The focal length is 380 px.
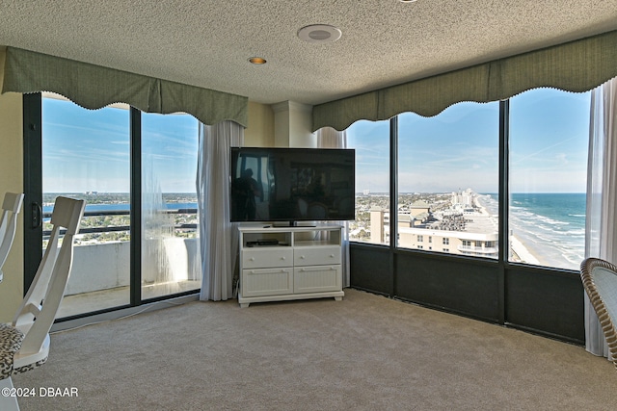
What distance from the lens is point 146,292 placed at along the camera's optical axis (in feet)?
12.7

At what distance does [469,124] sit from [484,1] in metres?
1.61

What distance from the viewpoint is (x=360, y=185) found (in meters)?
4.67

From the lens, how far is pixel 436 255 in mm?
3840

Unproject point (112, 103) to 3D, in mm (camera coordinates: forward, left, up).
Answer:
(3375, 1750, 912)

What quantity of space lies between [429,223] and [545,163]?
4.01 ft

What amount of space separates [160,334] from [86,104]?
2.05 meters

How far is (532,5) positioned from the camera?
2266 millimetres

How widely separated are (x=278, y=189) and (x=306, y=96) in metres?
1.18

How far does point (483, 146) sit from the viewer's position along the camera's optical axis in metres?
3.57

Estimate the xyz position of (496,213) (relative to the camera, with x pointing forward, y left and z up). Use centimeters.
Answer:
(343, -171, -7)

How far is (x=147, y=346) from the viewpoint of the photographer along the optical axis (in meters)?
2.89

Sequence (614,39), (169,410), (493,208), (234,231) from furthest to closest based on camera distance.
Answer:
(234,231)
(493,208)
(614,39)
(169,410)

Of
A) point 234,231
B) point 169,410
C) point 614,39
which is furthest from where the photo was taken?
point 234,231

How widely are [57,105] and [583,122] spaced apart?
14.2 feet

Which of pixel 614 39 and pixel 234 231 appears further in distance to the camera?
pixel 234 231

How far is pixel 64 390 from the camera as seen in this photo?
7.38ft

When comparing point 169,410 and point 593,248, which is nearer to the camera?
point 169,410

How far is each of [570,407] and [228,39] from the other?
3165 millimetres

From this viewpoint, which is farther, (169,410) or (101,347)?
(101,347)

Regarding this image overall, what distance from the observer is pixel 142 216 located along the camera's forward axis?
3.78m

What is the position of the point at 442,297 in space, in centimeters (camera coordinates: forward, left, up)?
(380, -134, -93)

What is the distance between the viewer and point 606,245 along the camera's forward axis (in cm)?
271
